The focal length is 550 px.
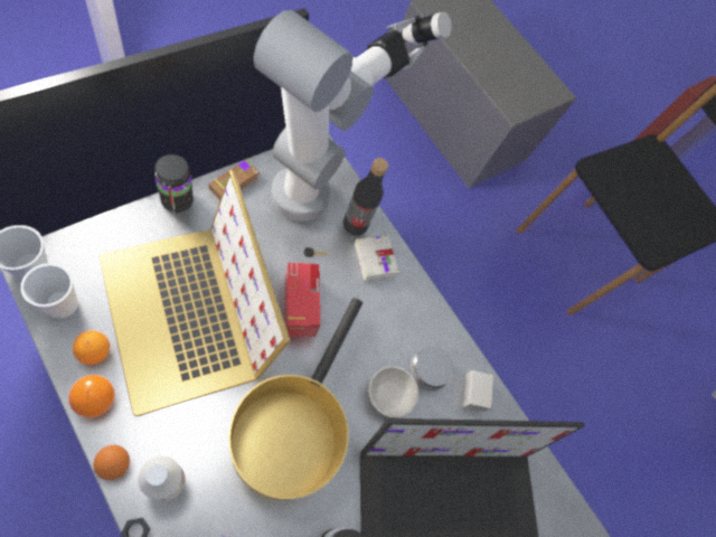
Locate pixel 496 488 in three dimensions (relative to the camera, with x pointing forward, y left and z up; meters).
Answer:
(1.048, -0.264, -0.420)

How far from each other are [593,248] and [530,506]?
1500 mm

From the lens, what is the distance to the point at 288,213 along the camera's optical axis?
1191 millimetres

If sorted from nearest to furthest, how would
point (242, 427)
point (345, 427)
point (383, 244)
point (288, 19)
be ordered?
point (288, 19)
point (345, 427)
point (242, 427)
point (383, 244)

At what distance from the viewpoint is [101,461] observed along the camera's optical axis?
890 mm

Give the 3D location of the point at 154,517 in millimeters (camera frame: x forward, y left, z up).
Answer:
(920, 341, -418)

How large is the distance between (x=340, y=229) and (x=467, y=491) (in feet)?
1.955

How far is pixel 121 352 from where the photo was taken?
1008 millimetres

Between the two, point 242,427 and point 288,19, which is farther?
point 242,427

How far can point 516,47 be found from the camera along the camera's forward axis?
210.1cm

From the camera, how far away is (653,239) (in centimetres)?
176.6

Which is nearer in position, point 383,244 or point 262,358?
point 262,358

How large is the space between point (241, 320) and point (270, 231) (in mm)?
227

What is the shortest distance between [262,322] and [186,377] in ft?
0.632

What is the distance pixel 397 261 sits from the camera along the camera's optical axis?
1225 millimetres

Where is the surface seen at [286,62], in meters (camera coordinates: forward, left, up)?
(0.764, 0.099, 0.288)

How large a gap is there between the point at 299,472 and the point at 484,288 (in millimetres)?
1287

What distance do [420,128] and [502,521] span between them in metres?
1.723

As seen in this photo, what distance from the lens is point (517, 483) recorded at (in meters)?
1.060

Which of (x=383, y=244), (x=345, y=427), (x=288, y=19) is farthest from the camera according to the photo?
(x=383, y=244)

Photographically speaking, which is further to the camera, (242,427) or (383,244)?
(383,244)

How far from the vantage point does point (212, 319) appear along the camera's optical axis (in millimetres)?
1069

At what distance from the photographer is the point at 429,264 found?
6.854 ft
